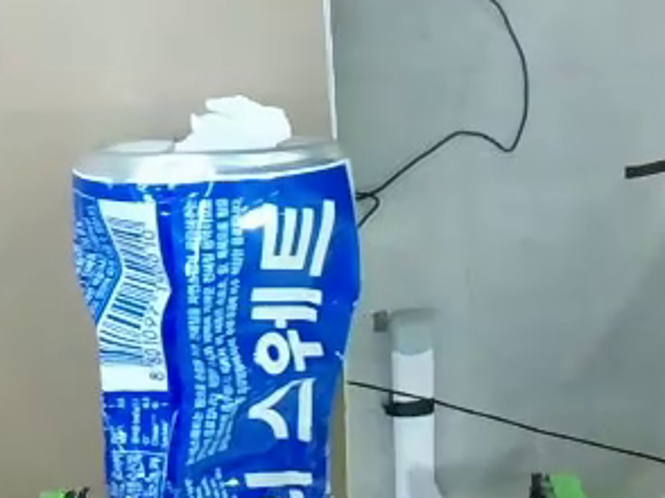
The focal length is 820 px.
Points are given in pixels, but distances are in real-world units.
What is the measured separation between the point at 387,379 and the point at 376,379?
17 millimetres

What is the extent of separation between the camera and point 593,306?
119.6 centimetres

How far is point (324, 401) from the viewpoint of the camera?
152mm

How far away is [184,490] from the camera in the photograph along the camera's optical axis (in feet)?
0.468

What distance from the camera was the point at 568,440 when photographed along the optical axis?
4.079 ft

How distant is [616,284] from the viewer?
1194mm

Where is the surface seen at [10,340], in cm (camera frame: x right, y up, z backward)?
(-7.4, -2.1, -17.6)

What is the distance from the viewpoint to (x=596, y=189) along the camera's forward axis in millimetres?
1152

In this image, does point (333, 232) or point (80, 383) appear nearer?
point (333, 232)

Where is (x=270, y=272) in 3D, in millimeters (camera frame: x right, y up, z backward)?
(-10, -4, -135)

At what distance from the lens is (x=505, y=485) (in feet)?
4.072

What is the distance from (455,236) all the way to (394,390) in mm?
232

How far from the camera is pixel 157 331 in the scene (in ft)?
0.441

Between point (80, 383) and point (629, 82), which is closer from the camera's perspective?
point (80, 383)

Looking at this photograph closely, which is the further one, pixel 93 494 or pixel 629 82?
pixel 629 82

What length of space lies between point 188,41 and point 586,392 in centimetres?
117.7

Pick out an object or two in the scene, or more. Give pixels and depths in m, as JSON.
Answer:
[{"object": "blue can", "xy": [216, 481], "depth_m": 0.145}]

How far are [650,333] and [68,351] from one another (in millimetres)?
1197
